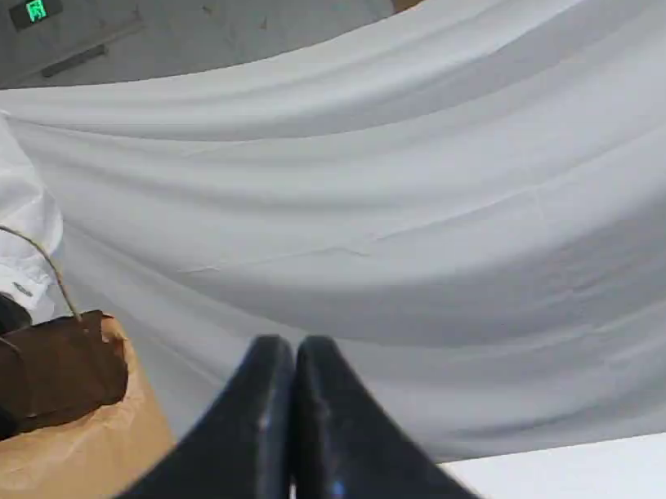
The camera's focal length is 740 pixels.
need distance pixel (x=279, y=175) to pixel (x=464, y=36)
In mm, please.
That's roughly 365 millimeters.

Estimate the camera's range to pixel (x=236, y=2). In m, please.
The depth is 4.785 meters.

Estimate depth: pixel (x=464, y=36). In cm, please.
Roughly 113.5 centimeters.

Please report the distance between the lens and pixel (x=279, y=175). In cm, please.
About 122.8 centimeters.

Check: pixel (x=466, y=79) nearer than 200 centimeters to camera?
Yes.

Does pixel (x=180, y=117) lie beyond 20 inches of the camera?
Yes.

